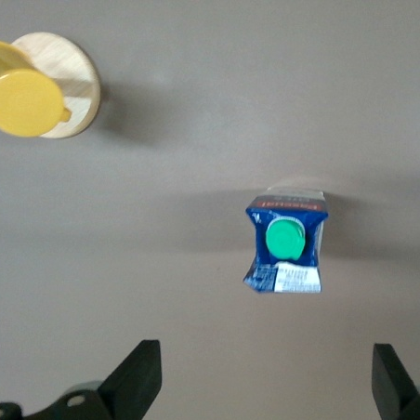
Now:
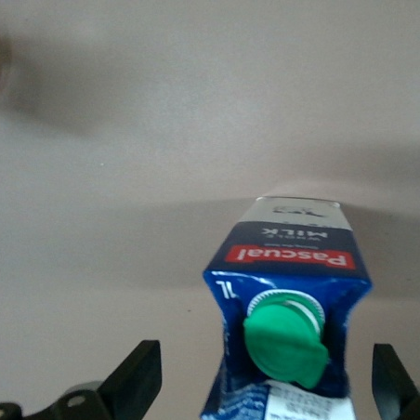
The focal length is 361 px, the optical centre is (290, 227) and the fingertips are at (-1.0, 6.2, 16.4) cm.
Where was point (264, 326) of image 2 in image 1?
[275, 232]
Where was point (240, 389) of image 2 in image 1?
[264, 266]
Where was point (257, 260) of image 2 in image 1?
[272, 207]
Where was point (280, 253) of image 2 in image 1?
[283, 204]
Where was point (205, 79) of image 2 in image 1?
[235, 110]
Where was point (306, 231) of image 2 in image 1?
[298, 198]
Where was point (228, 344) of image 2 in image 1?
[258, 245]
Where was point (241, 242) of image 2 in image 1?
[262, 201]
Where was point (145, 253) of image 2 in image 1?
[190, 226]
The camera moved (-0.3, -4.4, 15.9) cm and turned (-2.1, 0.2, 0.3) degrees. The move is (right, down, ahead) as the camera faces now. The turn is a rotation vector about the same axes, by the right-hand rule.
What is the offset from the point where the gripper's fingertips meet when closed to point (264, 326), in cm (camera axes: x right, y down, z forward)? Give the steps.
Match in image 1: (275, 232)
Lens distortion: small
Corrected for the turn = (275, 232) rotated by (2.1, -0.2, -0.3) degrees = (274, 219)
Disparity in y = 219 - 326 = -107 px
Pixels from centre = 219 - 227 = -8 px
Depth = (focal length * move down - pixels from centre * move ahead) / disparity = (361 * (-4.4) - (-8) * 15.9) / (-107) = (-1588.4 - (-127.2)) / (-107) = -1461.2 / (-107) = 13.7 cm
Right of the camera = (x - centre x) * depth / focal length = (264 - 290) * 13.7 / 361 = -1.0 cm
Down from the camera = (y - centre y) * depth / focal length = (326 - 227) * 13.7 / 361 = 3.8 cm
Offset = (right, down, depth) - fingertips = (-1.0, 3.8, 13.7) - (-1.0, 6.2, 16.4) = (0.0, -2.4, -2.7) cm
Between the fingers? no
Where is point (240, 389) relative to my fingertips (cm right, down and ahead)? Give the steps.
Match in image 1: (264, 266)
Lens distortion: small
Corrected for the turn = (264, 266) rotated by (2.1, -0.2, -0.3) degrees = (263, 253)
Disparity in y = 253 - 389 = -136 px
Pixels from centre = 253 - 227 = 26 px
Depth = (focal length * move down - pixels from centre * move ahead) / disparity = (361 * (-4.4) - 26 * 15.9) / (-136) = (-1588.4 - 413.4) / (-136) = -2001.8 / (-136) = 14.7 cm
Right of the camera = (x - centre x) * depth / focal length = (240 - 290) * 14.7 / 361 = -2.0 cm
Down from the camera = (y - centre y) * depth / focal length = (389 - 227) * 14.7 / 361 = 6.6 cm
Offset = (right, down, depth) - fingertips = (-2.0, 6.6, 14.7) - (-1.0, 6.2, 16.4) = (-1.0, 0.4, -1.7) cm
Between the fingers? yes
